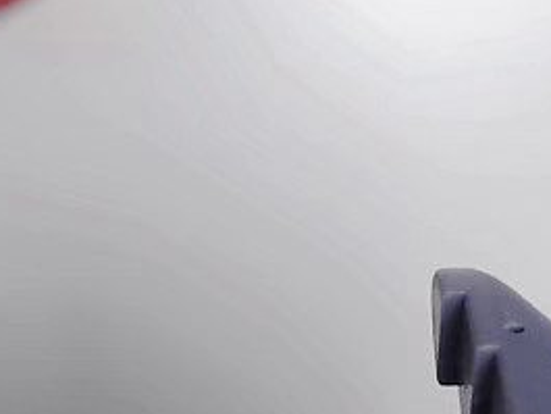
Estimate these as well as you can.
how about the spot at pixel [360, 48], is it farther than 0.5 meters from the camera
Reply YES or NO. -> NO.
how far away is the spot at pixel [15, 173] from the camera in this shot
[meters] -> Approx. 0.250 meters.
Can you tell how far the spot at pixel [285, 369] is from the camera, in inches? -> Approx. 10.0 inches.
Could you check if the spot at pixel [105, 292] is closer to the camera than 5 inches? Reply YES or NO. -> NO.
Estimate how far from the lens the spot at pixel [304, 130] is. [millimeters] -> Approx. 246 millimeters.
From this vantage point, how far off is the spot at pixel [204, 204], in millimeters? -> Approx. 249 millimeters.
